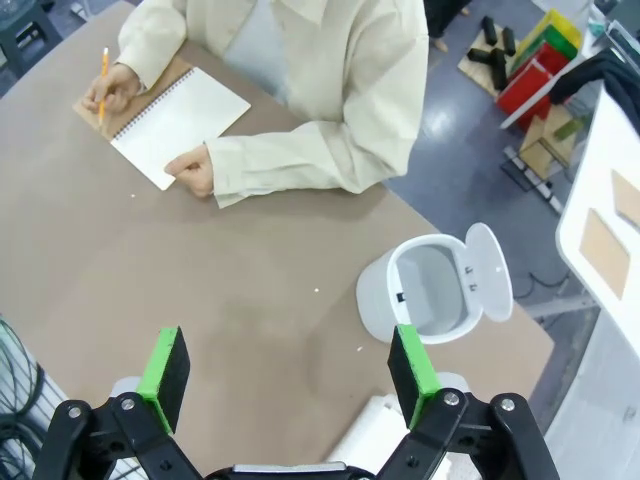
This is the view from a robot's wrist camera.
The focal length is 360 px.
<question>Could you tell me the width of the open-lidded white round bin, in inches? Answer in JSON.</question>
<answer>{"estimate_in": 5.2}</answer>
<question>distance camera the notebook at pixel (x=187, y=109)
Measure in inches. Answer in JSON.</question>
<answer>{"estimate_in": 22.0}</answer>
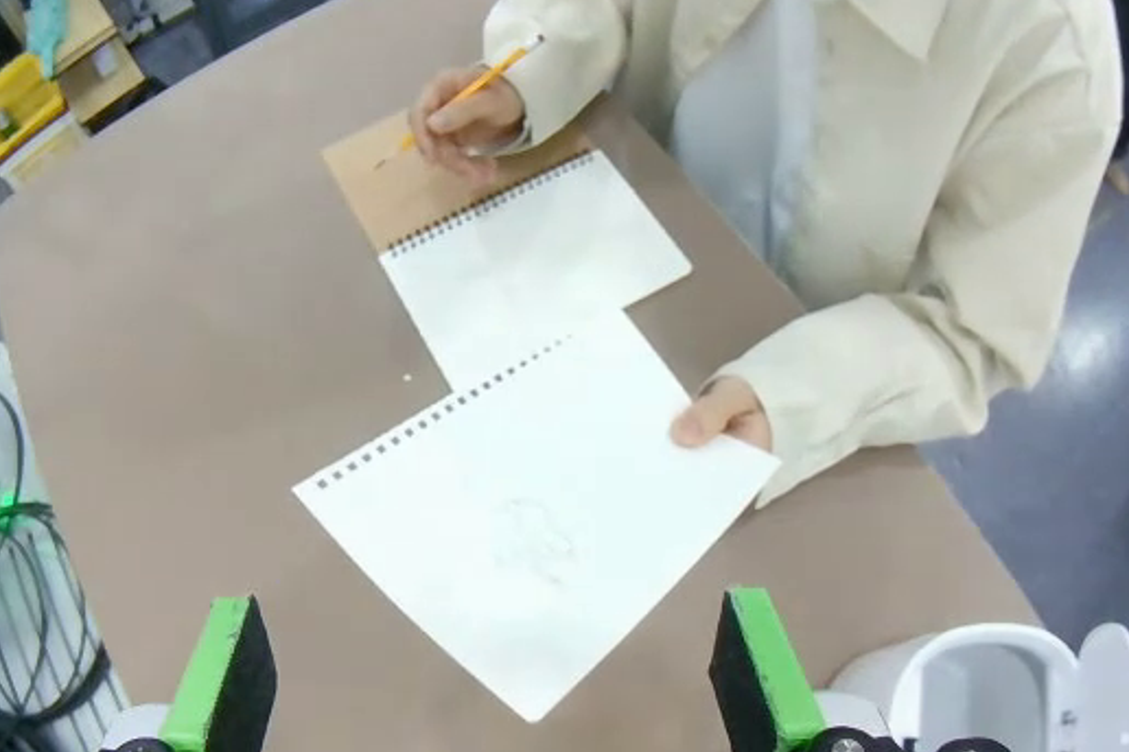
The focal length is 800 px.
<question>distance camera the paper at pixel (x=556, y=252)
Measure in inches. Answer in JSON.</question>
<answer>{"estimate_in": 24.2}</answer>
